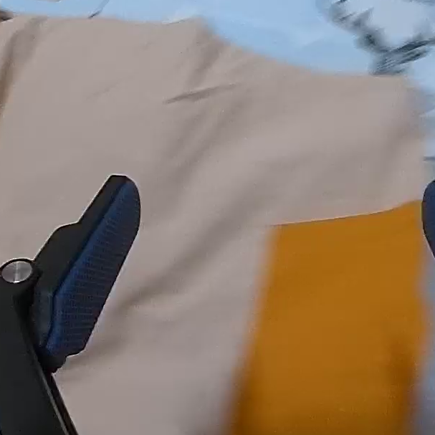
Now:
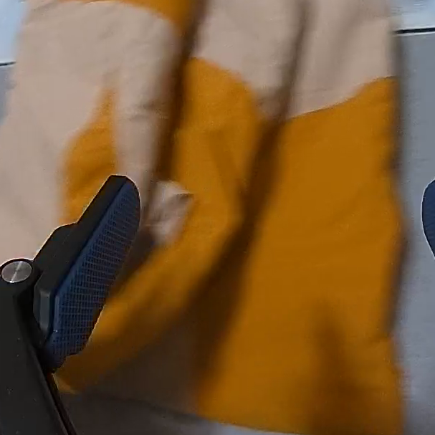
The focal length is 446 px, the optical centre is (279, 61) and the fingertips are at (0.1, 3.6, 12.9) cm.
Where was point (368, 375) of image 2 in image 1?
out of view
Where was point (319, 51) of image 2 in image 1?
[361, 159]
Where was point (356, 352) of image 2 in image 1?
[371, 434]
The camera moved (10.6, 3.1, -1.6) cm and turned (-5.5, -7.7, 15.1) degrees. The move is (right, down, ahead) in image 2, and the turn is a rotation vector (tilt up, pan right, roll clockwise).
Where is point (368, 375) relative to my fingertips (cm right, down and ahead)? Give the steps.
In image 1: out of view, so can't triangulate
Estimated depth ≈ 21.3 cm
Right of the camera ≈ 5.3 cm
Down from the camera ≈ 18.7 cm
Offset = (right, down, depth) − fingertips = (5.3, 18.7, 21.3) − (0.1, 3.6, 12.9) = (5.2, 15.1, 8.4) cm
Is that point where the fingertips would close? no
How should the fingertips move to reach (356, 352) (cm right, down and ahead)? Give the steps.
In image 1: (371, 434)
Lens distortion: too large to triangulate
Estimated depth ≈ 22.4 cm
Right of the camera ≈ 4.6 cm
Down from the camera ≈ 17.6 cm
Offset = (right, down, depth) − fingertips = (4.6, 17.6, 22.4) − (0.1, 3.6, 12.9) = (4.5, 14.0, 9.5) cm
Is that point where the fingertips would close? no
